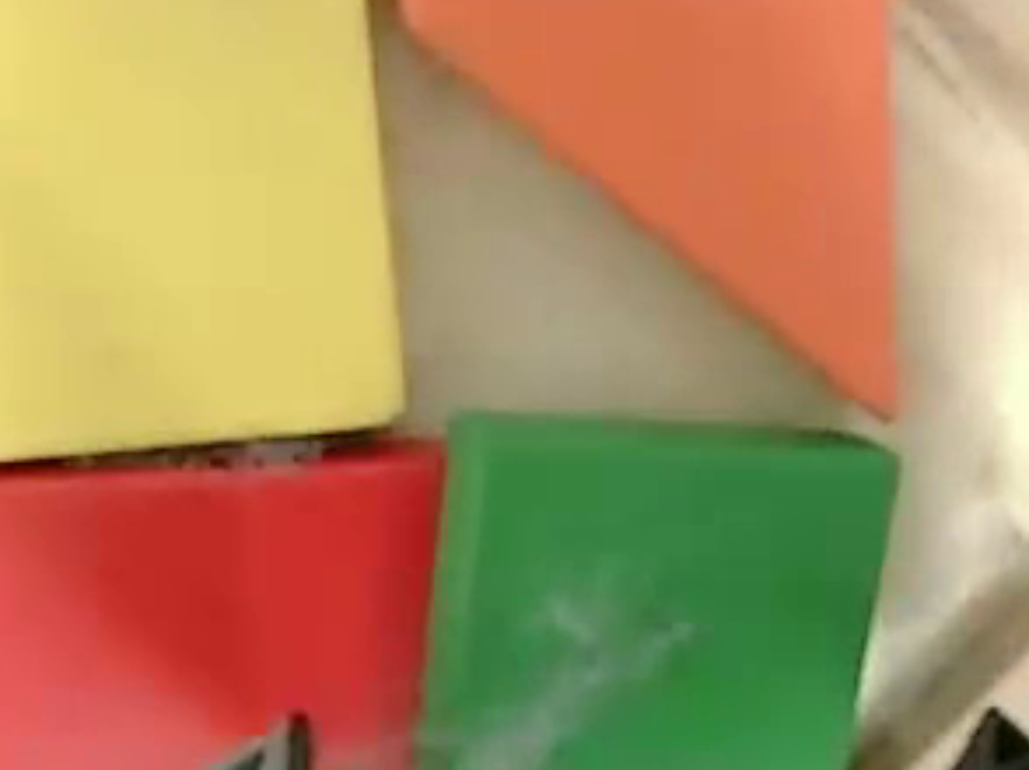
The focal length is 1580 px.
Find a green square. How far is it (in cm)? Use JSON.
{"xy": [649, 645], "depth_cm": 12.4}
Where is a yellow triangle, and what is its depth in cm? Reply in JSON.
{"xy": [40, 148], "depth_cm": 11.7}
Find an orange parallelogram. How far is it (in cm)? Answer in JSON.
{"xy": [649, 29], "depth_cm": 11.4}
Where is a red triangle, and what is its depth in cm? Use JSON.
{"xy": [40, 645], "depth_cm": 13.0}
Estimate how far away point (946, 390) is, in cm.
12.6
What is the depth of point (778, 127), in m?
0.117
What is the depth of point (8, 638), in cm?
13.0
